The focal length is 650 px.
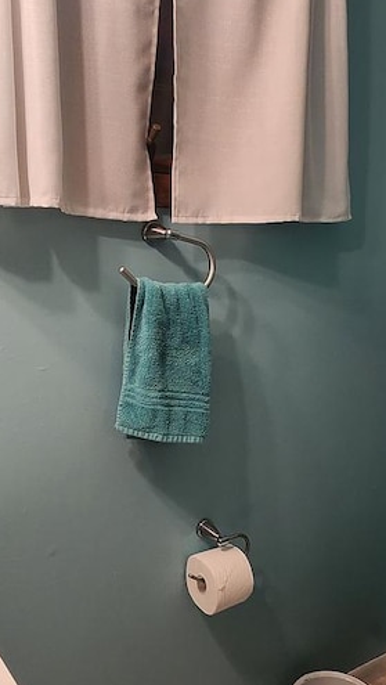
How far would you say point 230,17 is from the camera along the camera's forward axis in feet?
4.00

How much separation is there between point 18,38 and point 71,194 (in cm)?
24

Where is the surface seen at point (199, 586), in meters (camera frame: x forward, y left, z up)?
(1.41, -0.02, -0.55)

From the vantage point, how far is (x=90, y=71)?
1098 mm

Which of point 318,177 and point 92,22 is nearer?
point 92,22

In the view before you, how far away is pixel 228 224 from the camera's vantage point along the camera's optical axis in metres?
1.31

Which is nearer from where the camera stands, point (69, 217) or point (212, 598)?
point (69, 217)

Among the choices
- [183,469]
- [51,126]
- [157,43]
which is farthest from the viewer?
[183,469]

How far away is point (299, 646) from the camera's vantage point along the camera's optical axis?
1.75 m

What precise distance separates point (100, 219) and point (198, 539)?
0.75m

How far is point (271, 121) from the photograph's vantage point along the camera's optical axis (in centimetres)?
125

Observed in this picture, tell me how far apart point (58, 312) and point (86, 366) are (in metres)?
0.12

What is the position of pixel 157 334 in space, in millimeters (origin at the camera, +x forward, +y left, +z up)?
(1190, 65, 11)

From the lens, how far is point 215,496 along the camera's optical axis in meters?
1.46

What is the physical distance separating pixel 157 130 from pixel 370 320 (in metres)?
0.76

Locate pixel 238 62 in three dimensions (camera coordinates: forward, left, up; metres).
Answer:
(1.24, -0.09, 0.51)

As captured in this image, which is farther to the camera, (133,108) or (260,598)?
(260,598)

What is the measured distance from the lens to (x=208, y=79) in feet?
4.01

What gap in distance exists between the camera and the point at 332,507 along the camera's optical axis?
1711 millimetres

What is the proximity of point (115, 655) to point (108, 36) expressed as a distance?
122cm

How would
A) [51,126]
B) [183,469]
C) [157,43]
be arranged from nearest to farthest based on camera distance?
1. [51,126]
2. [157,43]
3. [183,469]

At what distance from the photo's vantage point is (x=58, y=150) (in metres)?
1.00

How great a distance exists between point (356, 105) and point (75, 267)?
0.78 metres
